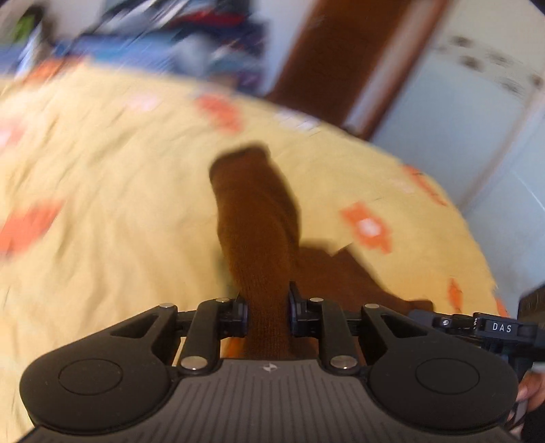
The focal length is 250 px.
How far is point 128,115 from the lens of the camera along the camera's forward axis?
30.5 cm

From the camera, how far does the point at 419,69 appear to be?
104.3 cm

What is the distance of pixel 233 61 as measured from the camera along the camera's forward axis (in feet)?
5.08

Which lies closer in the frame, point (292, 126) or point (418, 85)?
point (292, 126)

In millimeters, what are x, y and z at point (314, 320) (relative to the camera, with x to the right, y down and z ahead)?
(17, 37, 93)

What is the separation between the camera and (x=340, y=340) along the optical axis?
0.07 meters

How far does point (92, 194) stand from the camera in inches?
7.87

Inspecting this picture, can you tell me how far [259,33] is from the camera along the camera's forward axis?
155.0 cm

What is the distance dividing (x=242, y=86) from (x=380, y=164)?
158.6 centimetres

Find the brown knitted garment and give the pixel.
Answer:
(259,218)

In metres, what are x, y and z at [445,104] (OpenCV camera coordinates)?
(0.851, -0.583, 0.909)

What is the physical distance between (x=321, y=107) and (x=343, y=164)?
222.0 cm

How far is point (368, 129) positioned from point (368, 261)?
139.7 cm

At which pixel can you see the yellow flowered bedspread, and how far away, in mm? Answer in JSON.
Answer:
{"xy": [102, 177], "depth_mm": 217}

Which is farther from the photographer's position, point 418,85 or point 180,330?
point 418,85

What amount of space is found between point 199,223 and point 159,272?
6.8 cm

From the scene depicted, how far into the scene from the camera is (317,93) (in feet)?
7.32

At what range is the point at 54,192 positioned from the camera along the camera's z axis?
0.18 metres

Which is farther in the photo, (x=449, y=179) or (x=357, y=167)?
(x=449, y=179)
